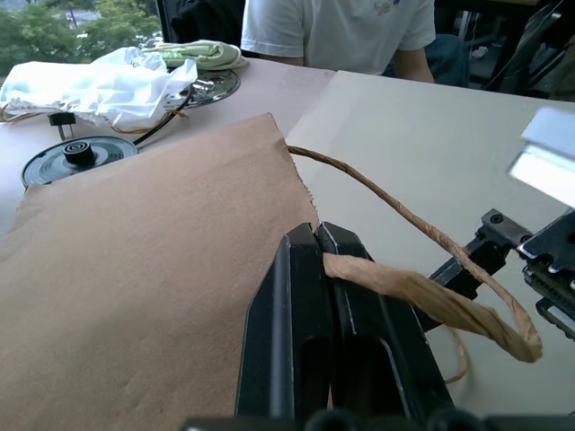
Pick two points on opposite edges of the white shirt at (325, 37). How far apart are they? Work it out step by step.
True size ≈ 45.5 cm
Edge pixels: (243, 37), (434, 37)
Size in pixels = 434 - 243 = 191 px
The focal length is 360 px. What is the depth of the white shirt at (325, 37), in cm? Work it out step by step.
Distance from the camera = focal length × true size / size in pixels = 360 × 45.5 / 191 = 85.8 cm
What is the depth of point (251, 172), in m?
0.139
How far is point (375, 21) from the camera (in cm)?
77.0
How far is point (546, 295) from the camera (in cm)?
13.6
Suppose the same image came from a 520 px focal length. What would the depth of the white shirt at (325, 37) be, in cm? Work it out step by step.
Distance from the camera = focal length × true size / size in pixels = 520 × 45.5 / 191 = 123.9 cm
